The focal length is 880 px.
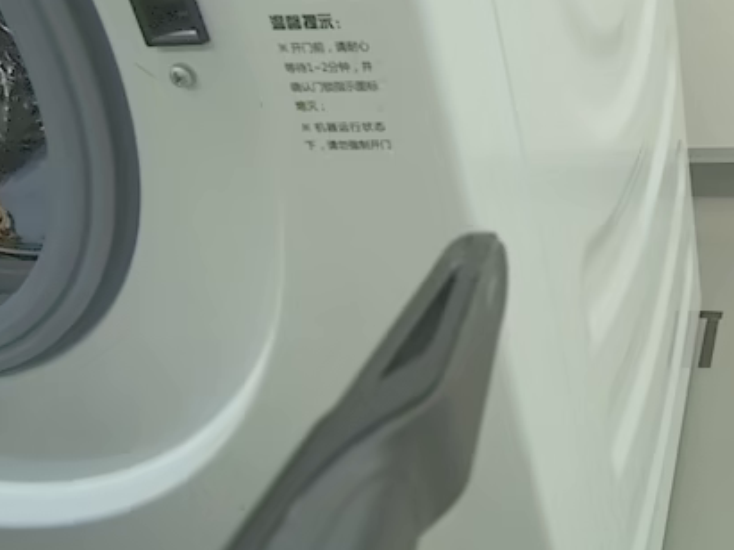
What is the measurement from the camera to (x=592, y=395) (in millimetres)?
422

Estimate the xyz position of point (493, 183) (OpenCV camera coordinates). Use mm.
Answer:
(41, -30, 297)

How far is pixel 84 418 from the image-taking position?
0.452 m

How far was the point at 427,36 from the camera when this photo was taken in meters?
0.253

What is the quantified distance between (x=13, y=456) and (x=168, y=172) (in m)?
0.208

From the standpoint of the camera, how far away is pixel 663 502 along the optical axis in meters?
0.604

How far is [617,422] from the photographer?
474 mm

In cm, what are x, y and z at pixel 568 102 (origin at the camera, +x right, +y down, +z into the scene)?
(8.4, -7.4, 37.3)

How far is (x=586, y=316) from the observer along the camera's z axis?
1.328 ft

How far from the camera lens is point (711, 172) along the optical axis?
1.001 meters

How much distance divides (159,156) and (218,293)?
0.191 ft

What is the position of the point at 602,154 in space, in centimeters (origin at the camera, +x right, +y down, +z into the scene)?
(11.5, -5.9, 42.9)

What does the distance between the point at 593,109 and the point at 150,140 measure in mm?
192

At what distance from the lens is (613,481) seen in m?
0.468

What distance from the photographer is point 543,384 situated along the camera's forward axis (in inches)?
13.86

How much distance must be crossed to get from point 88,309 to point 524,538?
19.9cm

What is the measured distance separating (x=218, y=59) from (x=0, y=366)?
0.207 metres
